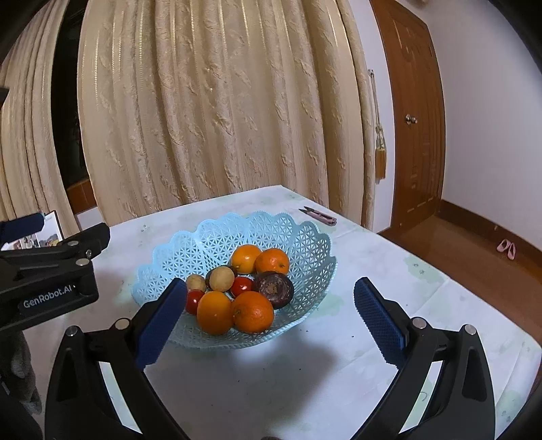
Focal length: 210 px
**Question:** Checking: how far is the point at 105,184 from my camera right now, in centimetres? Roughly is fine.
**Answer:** It's roughly 55 centimetres from the lens.

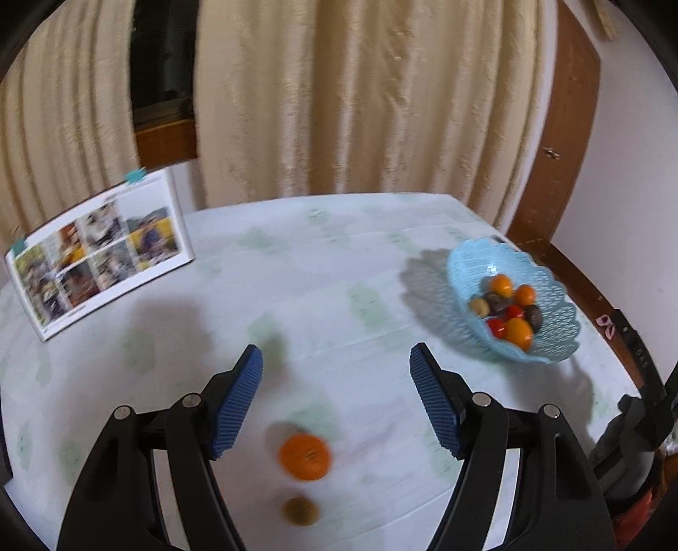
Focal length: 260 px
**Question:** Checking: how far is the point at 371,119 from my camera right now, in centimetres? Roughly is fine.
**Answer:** It's roughly 62 centimetres from the lens.

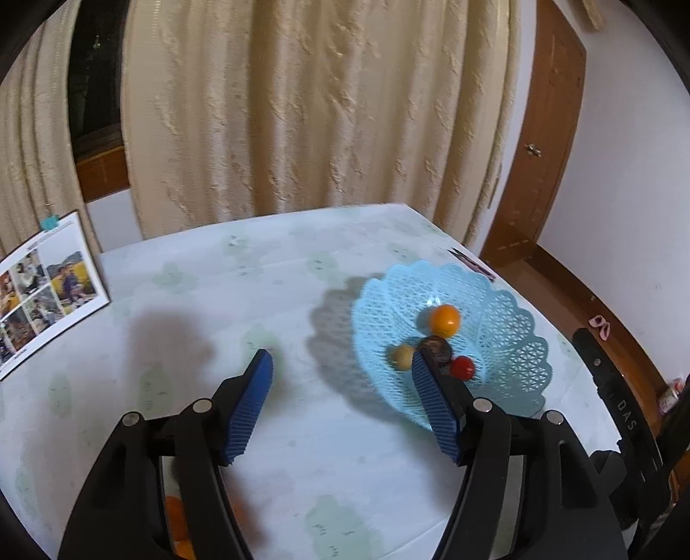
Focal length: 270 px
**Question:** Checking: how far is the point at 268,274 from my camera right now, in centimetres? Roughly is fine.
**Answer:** It's roughly 35 centimetres from the lens.

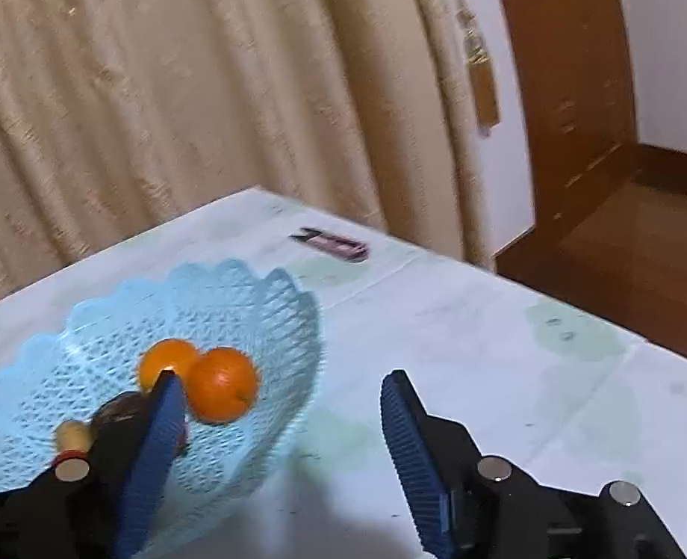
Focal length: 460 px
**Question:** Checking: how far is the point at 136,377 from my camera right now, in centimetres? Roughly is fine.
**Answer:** It's roughly 27 centimetres from the lens.

